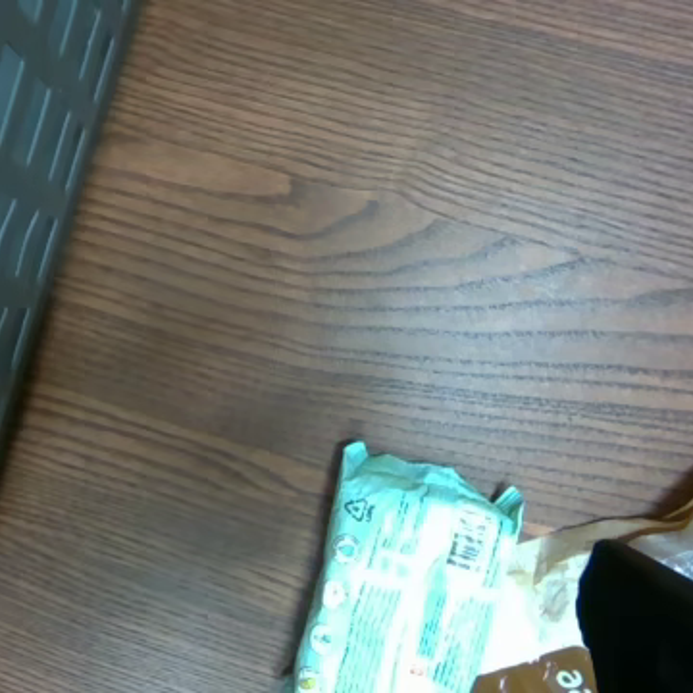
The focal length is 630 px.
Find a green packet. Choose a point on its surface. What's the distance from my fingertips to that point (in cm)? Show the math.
Where the fingertips would meet: pixel (265, 568), depth ≈ 9.5 cm
Green packet: pixel (420, 539), depth ≈ 25.8 cm
Ahead = object depth - fingertip depth = 25.8 - 9.5 = 16.3 cm
Right of the fingertips ≈ 6.3 cm
Down from the fingertips ≈ 4.6 cm
Straight-line distance = sqrt(ahead^2 + right^2 + down^2) = sqrt(16.3^2 + 6.3^2 + 4.6^2) = 18.1 cm
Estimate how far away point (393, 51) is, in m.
0.277
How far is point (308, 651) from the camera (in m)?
0.260
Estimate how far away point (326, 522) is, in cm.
28.5
